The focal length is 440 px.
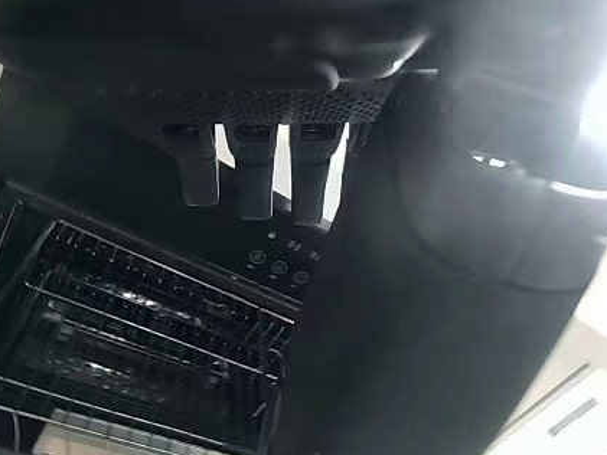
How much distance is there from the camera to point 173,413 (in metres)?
0.539

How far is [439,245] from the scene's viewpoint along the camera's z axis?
6.9cm

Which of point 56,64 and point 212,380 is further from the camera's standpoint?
point 212,380

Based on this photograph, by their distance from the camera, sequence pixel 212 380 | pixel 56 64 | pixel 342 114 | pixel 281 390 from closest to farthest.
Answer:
pixel 56 64
pixel 342 114
pixel 281 390
pixel 212 380

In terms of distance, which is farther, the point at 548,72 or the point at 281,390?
the point at 281,390

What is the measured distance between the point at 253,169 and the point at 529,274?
10.4cm

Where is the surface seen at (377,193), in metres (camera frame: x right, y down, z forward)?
(0.012, -0.006, 0.073)

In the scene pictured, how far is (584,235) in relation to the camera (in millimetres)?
63

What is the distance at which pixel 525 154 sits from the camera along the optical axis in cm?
6.4

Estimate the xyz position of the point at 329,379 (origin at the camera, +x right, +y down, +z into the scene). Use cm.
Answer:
(0.5, 3.0, 8.9)

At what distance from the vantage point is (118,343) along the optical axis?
0.529 m

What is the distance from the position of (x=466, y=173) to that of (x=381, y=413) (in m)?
0.046

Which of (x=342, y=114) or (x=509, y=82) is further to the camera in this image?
(x=342, y=114)

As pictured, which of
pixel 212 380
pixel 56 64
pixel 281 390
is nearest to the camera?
pixel 56 64

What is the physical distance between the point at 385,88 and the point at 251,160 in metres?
0.080

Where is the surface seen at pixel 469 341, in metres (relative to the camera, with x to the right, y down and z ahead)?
(0.027, 0.018, 0.073)

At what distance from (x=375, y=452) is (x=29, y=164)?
35.1 centimetres

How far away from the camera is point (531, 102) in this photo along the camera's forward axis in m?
0.061

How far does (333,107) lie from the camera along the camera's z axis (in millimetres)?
80

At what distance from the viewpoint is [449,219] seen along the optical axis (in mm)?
68

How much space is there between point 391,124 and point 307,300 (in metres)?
0.043

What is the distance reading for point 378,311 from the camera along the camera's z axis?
0.251 ft

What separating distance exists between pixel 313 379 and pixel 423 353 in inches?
1.10
